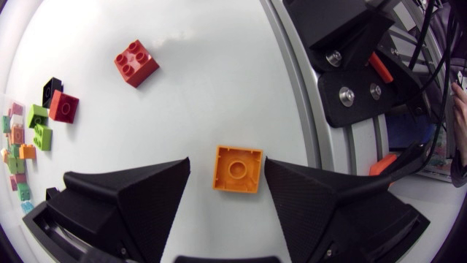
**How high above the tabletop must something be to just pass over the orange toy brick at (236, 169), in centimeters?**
2.1

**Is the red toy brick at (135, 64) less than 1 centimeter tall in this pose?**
No.

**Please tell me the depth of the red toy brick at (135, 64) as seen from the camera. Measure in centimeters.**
12.4

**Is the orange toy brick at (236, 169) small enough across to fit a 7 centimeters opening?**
Yes.

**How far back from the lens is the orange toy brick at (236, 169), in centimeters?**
11.3

